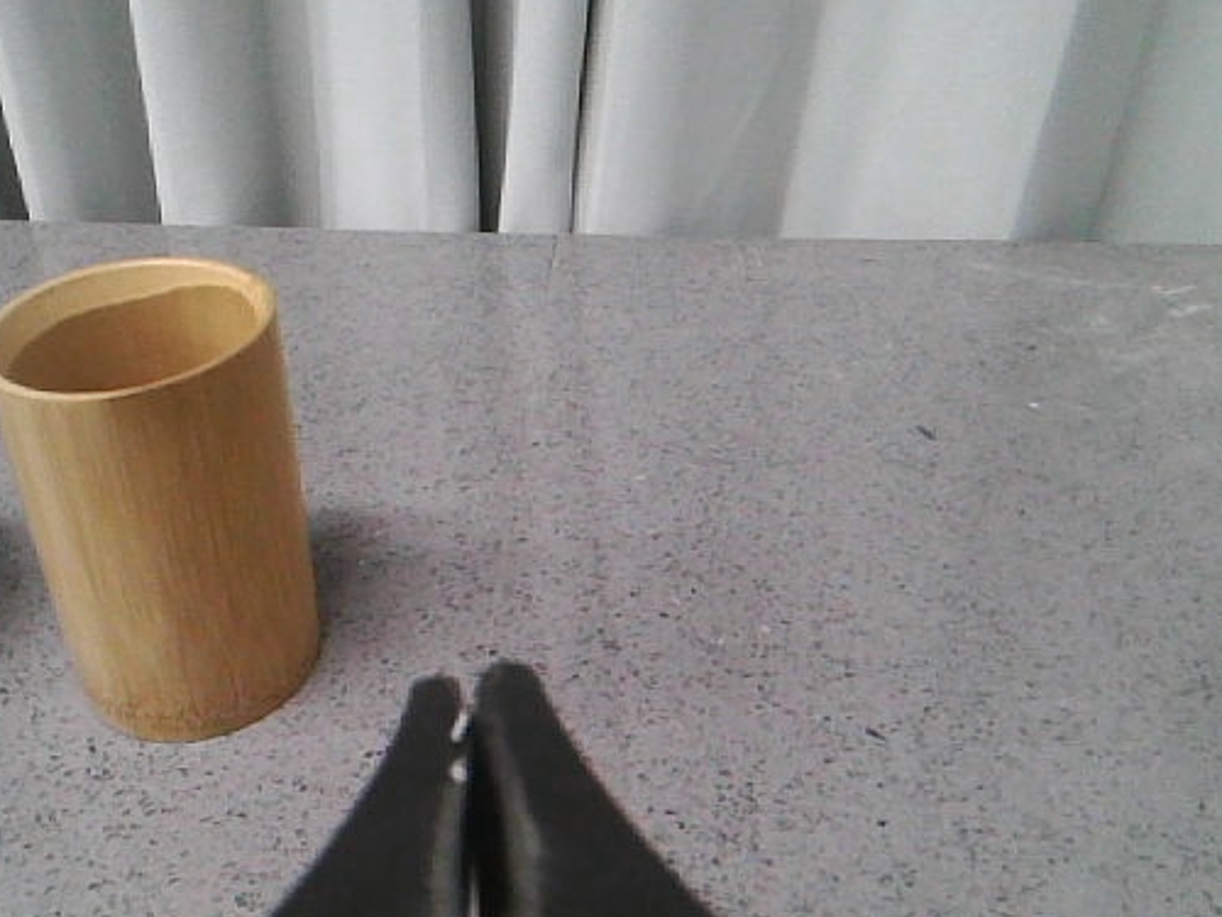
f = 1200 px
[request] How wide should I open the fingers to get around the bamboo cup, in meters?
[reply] Probably around 0.076 meters.
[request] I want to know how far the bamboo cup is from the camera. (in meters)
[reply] The depth is 0.329 meters.
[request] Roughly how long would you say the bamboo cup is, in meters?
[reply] Around 0.146 meters, longest side.
